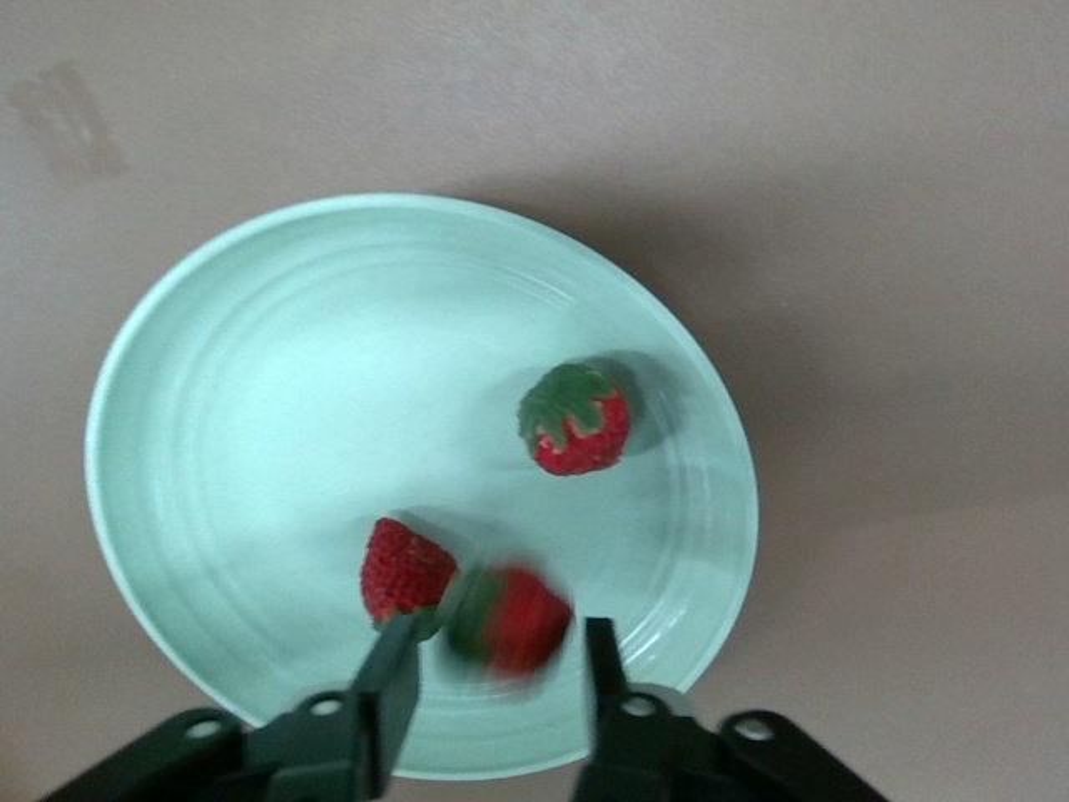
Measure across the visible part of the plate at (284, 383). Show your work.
Real size ≈ 18.5 cm
Opposite edges: (85, 477), (741, 426)
Size in pixels = √((741 − 85)² + (477 − 426)²) = 658 px
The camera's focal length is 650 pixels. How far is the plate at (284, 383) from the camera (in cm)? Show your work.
Depth = focal length × real size / size in pixels = 650 × 18.5 / 658 = 18.3 cm
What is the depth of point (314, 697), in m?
0.12
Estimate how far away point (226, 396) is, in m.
0.20
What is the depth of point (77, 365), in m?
0.20
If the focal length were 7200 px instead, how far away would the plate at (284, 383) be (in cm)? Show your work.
Depth = focal length × real size / size in pixels = 7200 × 18.5 / 658 = 202.4 cm
